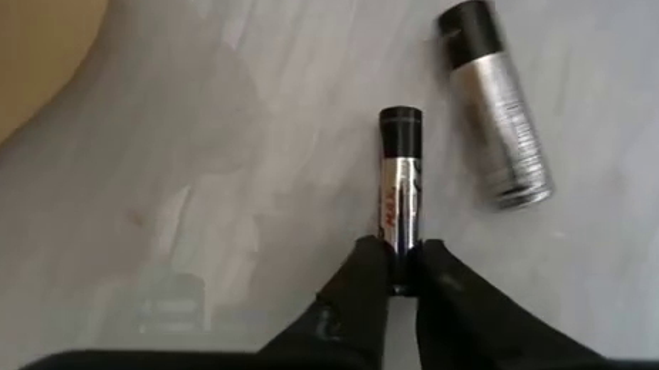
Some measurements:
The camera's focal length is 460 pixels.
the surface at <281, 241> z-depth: 10.9 centimeters
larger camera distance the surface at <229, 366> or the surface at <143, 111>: The surface at <143, 111>
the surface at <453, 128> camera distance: 11.1 centimeters
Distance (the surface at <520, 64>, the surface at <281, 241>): 7.3 centimeters
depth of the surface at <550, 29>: 11.4 centimeters
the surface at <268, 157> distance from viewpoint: 11.0 centimeters
